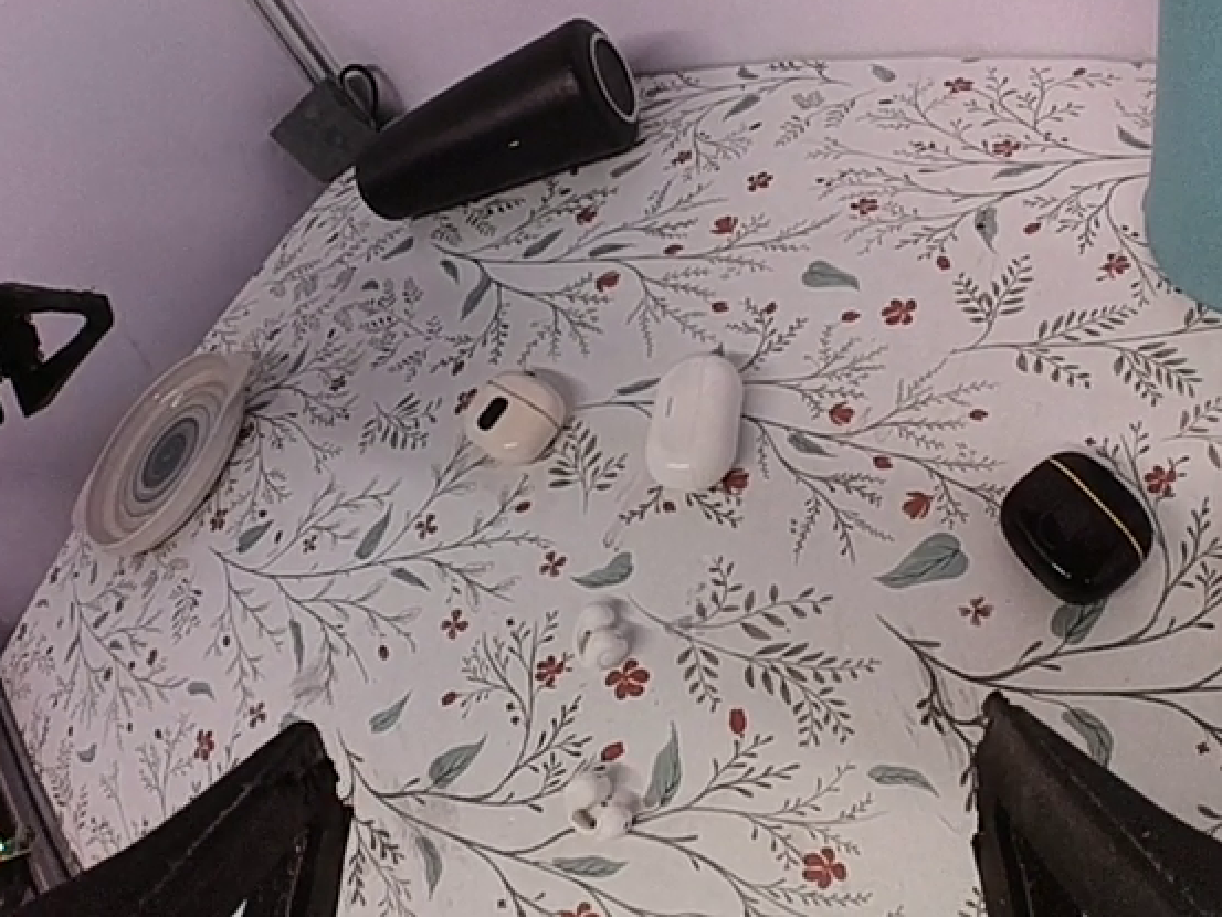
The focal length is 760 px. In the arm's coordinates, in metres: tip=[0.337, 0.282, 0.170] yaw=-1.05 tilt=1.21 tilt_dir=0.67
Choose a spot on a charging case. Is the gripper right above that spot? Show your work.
Charging case: pixel (1077, 529)
Going straight down, the gripper lands at: (847, 856)
Gap right in the image ≈ 0.095 m
Gap up in the image ≈ 0.086 m
Image right, in the arm's axes = (cos(yaw), sin(yaw)) = (cos(-1.05), sin(-1.05)) = (0.498, -0.867)
Image up, in the arm's axes = (-sin(yaw), cos(yaw)) = (0.867, 0.498)
Move = gap right · image right + gap up · image up = 0.095 · (0.498, -0.867) + 0.086 · (0.867, 0.498) = (0.122, -0.040) m
Target = tip + move = (0.337, 0.282) + (0.122, -0.040) = (0.459, 0.242) m
Distance to move = √(0.122² + (-0.040)²) = 0.128 m
Lined up (within 0.02 m)? 0.128 ≥ 0.02, so no
